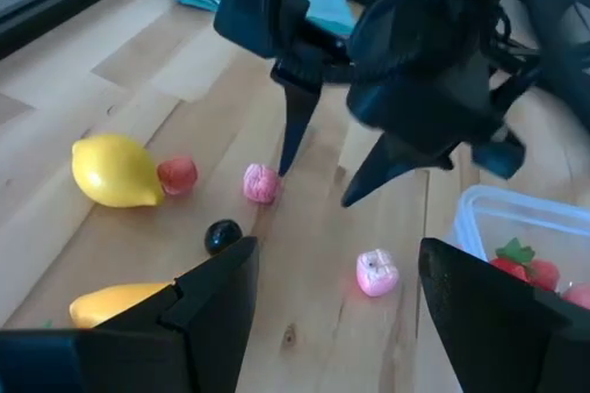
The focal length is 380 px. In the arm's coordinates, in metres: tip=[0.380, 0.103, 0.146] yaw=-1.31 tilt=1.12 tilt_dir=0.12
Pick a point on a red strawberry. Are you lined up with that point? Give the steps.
Red strawberry: pixel (541, 269)
Where the gripper would land, going straight down: (254, 385)
Error right in the picture ≈ 0.208 m
Error up in the picture ≈ 0.089 m
Picture right, in the arm's axes = (cos(yaw), sin(yaw)) = (cos(-1.31), sin(-1.31)) = (0.258, -0.966)
Picture up, in the arm's axes = (-sin(yaw), cos(yaw)) = (0.966, 0.258)
Move = error right × picture right + error up × picture up = 0.208 × (0.258, -0.966) + 0.089 × (0.966, 0.258) = (0.140, -0.178) m
Target = tip + move = (0.380, 0.103) + (0.140, -0.178) = (0.520, -0.075) m
Length of the move = √(0.140² + (-0.178)²) = 0.226 m
Lined up (within 0.02 m)? 0.226 ≥ 0.02, so no
